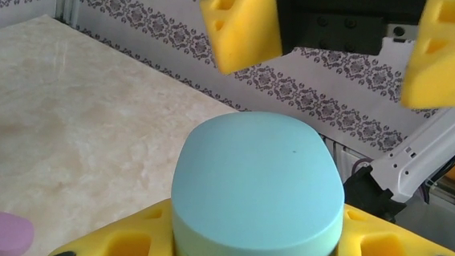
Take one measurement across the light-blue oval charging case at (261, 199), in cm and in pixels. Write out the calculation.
Real span ≈ 3.8 cm
Edge pixels: (172, 199), (343, 199)
Span in the image = 343 - 172 = 171 px
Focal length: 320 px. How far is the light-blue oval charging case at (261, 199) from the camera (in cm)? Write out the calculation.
Distance = focal length * real span / span in the image = 320 * 3.8 / 171 = 7.1 cm
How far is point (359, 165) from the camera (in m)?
0.77
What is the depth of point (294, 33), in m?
0.20
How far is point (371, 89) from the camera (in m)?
0.75
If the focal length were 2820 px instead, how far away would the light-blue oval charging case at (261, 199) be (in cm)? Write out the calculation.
Distance = focal length * real span / span in the image = 2820 * 3.8 / 171 = 62.7 cm
